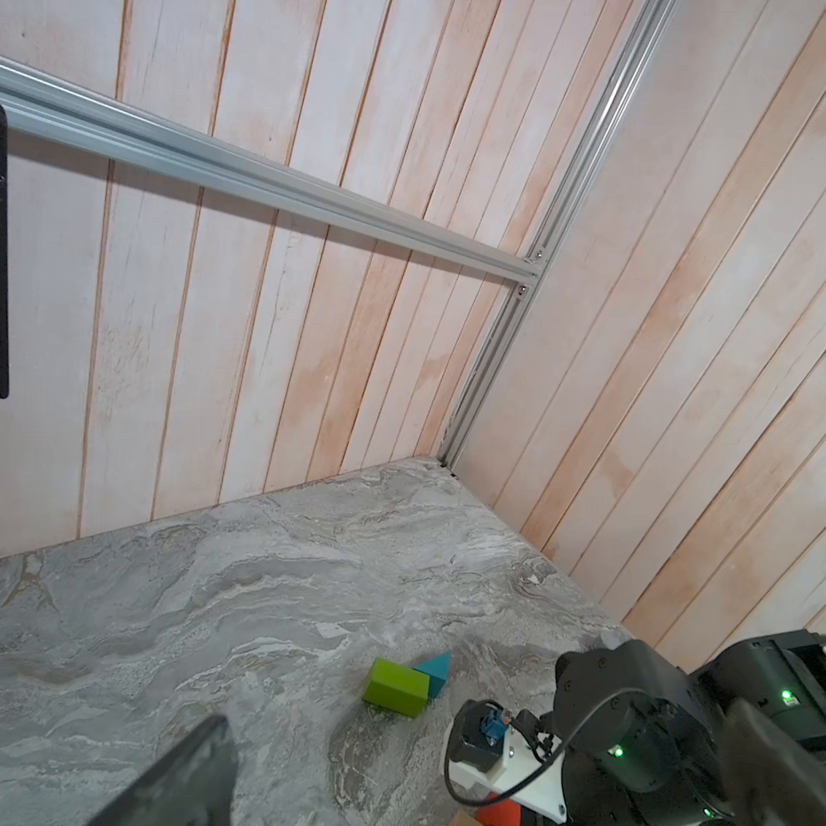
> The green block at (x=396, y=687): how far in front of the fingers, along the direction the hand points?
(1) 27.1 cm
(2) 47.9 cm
1
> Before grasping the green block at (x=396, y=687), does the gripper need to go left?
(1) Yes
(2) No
1
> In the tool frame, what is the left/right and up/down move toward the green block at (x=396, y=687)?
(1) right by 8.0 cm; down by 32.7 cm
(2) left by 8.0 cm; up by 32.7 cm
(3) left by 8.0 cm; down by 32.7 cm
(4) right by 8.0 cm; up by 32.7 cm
3
